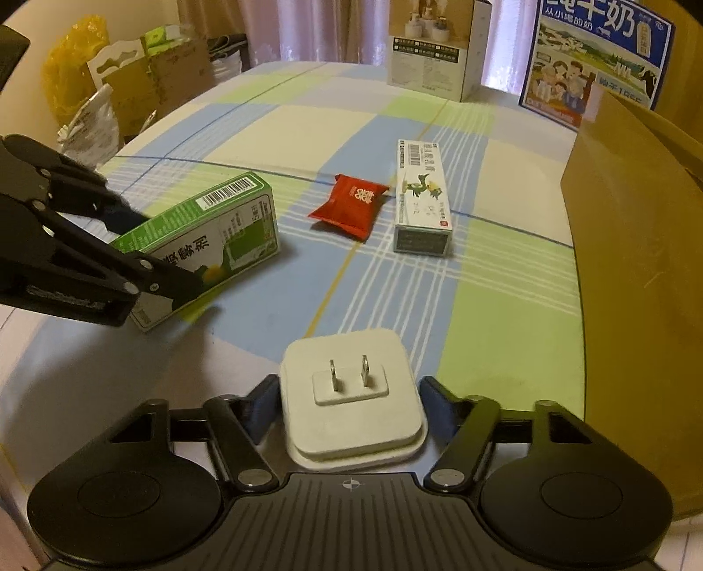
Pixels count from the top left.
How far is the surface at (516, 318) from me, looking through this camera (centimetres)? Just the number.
19.0
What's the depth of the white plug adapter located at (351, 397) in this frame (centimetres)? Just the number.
11.5
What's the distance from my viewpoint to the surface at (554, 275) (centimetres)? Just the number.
21.2
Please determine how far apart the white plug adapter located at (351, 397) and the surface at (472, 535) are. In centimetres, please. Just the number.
7.7
